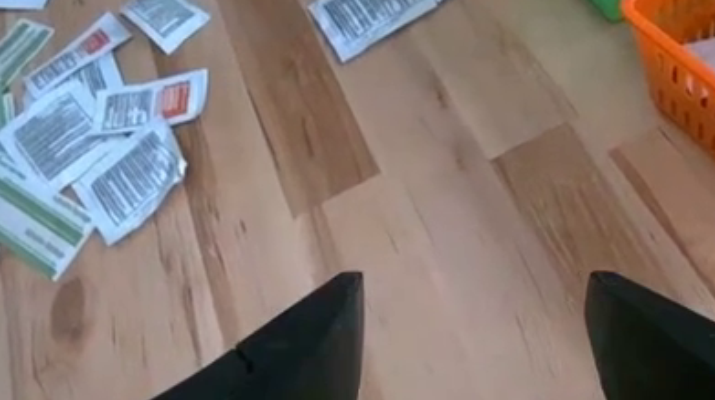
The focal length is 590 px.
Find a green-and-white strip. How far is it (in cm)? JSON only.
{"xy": [24, 216], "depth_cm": 29.1}
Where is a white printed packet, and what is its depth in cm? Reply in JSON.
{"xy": [373, 2], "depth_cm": 31.1}
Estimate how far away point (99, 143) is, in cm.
30.4
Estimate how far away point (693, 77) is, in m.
0.194
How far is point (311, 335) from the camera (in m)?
0.078
